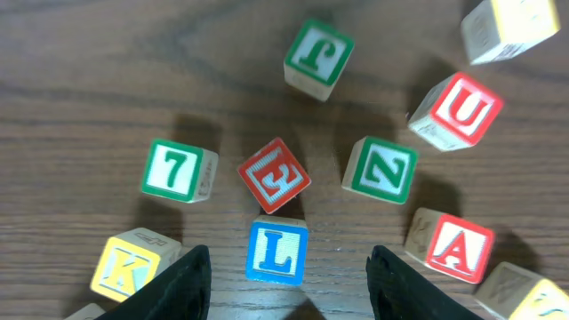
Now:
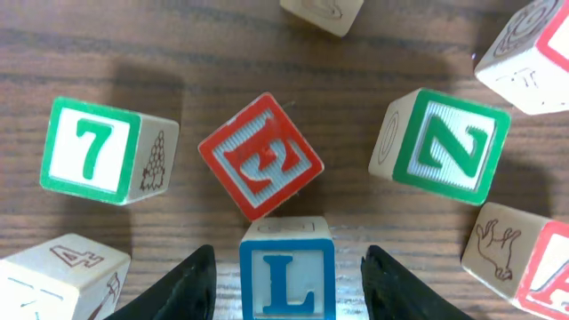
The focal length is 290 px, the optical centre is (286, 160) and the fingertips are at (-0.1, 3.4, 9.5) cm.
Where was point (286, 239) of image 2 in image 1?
[280, 224]
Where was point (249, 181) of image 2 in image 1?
[266, 188]
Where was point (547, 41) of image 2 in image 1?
[435, 111]
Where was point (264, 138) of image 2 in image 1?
[276, 163]
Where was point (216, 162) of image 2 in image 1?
[247, 177]
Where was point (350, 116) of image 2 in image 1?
[330, 151]
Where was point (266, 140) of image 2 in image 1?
[277, 164]
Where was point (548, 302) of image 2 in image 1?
[444, 263]
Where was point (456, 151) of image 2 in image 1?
[388, 172]
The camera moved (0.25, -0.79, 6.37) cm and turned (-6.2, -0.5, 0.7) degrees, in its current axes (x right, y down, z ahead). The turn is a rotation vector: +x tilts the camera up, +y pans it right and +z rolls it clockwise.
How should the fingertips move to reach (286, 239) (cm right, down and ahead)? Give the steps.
Match in image 1: (280, 224)
Lens distortion: small
With the camera's turn undone = (280, 224) rotated by (6.2, 0.5, -0.7) degrees = (283, 192)
Shift in y = 192 - 239 = -47 px
Pixels from centre = 192 - 160 = 32 px
Depth = (focal length * move down - pixels from centre * move ahead) / shift = (290 * (-0.79) - 32 * 6.37) / (-47) = (-229.1 - 203.84) / (-47) = -432.94 / (-47) = 9.2 cm
Right of the camera = (x - centre x) * depth / focal length = (286 - 286) * 9.2 / 290 = 0.0 cm
Down from the camera = (y - centre y) * depth / focal length = (239 - 160) * 9.2 / 290 = 2.5 cm
From the fingertips = (right, down, depth) - fingertips = (0.0, 2.5, 9.2) - (-0.1, 3.4, 9.5) = (0.1, -0.9, -0.3) cm
Would closing now pinch that exact spot? yes
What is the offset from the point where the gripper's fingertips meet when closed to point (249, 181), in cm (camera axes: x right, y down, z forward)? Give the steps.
Match in image 1: (266, 188)
Lens distortion: small
With the camera's turn undone = (266, 188) rotated by (6.2, 0.5, -0.7) degrees = (269, 157)
Shift in y = 157 - 181 = -24 px
Pixels from centre = 157 - 160 = -3 px
Depth = (focal length * move down - pixels from centre * move ahead) / shift = (290 * (-0.79) - (-3) * 6.37) / (-24) = (-229.1 - (-19.11)) / (-24) = -209.99 / (-24) = 8.7 cm
Right of the camera = (x - centre x) * depth / focal length = (249 - 286) * 8.7 / 290 = -1.1 cm
Down from the camera = (y - centre y) * depth / focal length = (181 - 160) * 8.7 / 290 = 0.6 cm
From the fingertips = (right, down, depth) - fingertips = (-1.1, 0.6, 8.7) - (-0.1, 3.4, 9.5) = (-1.0, -2.8, -0.8) cm
Would closing now pinch that exact spot? no
